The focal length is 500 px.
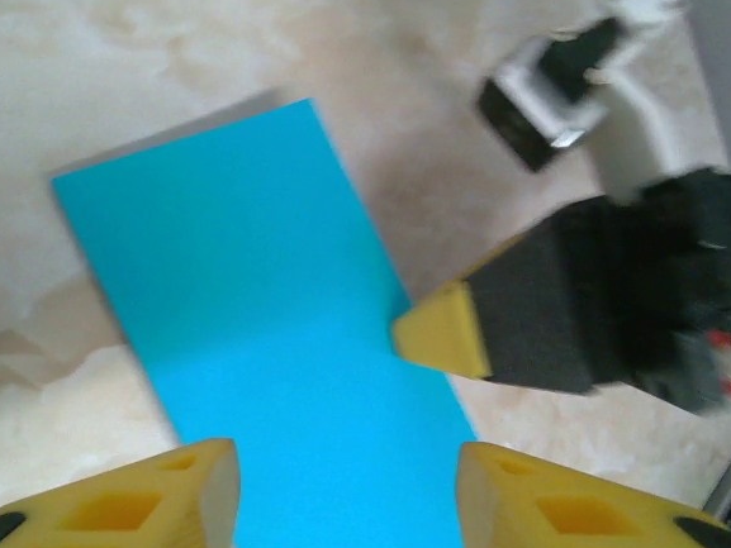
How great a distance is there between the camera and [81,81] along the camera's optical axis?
0.164 meters

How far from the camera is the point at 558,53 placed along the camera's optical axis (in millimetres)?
174

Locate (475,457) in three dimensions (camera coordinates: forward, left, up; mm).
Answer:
(84, -19, -31)

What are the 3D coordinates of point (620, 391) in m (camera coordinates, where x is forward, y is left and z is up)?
(0.330, -0.166, -0.077)

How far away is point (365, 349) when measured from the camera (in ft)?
0.623

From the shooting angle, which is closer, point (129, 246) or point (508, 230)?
point (129, 246)

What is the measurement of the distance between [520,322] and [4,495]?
16.3 centimetres

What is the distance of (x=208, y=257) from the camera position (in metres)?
0.177

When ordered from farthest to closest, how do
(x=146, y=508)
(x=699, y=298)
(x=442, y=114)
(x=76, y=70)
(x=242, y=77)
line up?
(x=442, y=114), (x=242, y=77), (x=76, y=70), (x=699, y=298), (x=146, y=508)

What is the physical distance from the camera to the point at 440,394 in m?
0.207

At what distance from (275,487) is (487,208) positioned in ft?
0.596

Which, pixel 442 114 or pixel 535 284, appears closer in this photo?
pixel 535 284

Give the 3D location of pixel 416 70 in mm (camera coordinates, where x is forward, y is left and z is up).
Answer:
(261, -26, 106)

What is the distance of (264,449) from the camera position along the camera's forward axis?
0.175 metres

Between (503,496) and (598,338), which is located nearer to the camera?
(503,496)

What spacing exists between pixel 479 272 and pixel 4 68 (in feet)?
0.542

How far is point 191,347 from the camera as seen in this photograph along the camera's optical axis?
170 mm

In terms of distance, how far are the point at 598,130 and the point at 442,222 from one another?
0.090 metres

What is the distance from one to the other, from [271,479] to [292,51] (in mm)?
176

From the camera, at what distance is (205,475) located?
0.075 meters

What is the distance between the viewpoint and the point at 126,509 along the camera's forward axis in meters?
0.071

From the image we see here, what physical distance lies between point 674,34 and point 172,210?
0.507 meters

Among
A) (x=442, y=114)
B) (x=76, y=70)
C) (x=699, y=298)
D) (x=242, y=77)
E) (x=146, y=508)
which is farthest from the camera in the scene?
(x=442, y=114)
